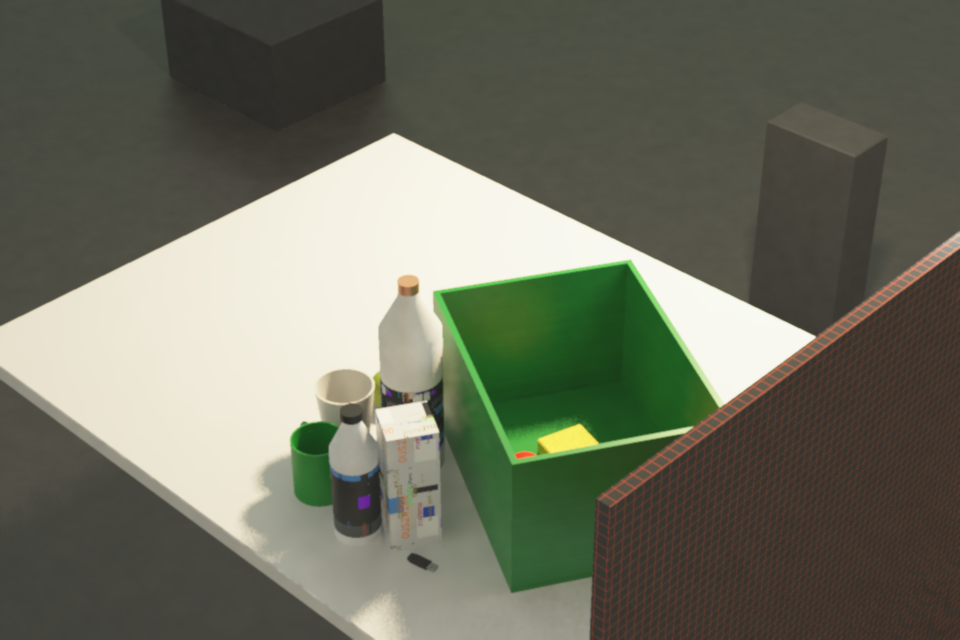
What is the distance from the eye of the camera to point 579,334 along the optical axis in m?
2.560

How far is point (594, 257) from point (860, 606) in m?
0.829

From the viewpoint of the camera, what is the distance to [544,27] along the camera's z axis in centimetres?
572.2

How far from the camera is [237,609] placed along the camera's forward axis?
3.509 metres

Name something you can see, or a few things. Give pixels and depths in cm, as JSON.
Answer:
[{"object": "box", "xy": [409, 475], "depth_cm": 226.0}, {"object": "bottle", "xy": [355, 480], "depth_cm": 227.3}]

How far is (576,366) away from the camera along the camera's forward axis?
2593mm

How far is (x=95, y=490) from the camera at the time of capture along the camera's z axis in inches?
150.11

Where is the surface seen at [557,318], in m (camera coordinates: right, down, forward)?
(0.114, -0.002, 2.532)

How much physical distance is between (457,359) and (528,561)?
30.1cm

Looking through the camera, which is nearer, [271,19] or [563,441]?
[563,441]

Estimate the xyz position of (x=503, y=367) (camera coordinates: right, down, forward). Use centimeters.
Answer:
(3.5, 7.1, 255.6)

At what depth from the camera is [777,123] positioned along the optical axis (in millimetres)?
4073

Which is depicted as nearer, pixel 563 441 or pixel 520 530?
pixel 520 530

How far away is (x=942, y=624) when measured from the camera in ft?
8.671

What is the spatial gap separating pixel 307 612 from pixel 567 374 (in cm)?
114.6

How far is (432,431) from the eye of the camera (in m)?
2.233

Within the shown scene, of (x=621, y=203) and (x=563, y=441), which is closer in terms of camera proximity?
(x=563, y=441)

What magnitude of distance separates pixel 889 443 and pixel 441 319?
0.641 meters
